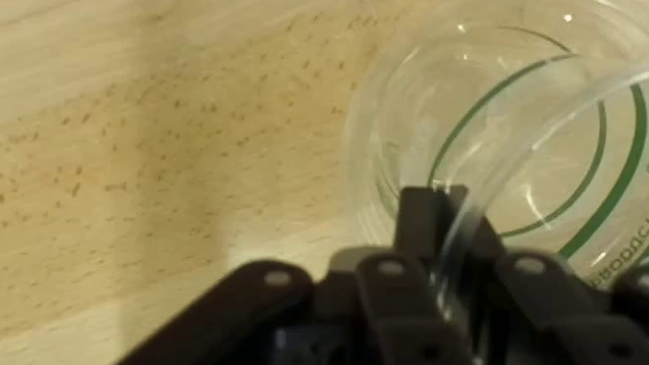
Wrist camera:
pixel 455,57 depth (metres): 0.278
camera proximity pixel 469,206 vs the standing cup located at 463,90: pixel 469,206
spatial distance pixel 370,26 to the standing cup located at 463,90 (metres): 0.044
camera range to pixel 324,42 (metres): 0.271
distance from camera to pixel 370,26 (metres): 0.271
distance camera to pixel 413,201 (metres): 0.159
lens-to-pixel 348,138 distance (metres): 0.284
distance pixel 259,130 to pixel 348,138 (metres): 0.035
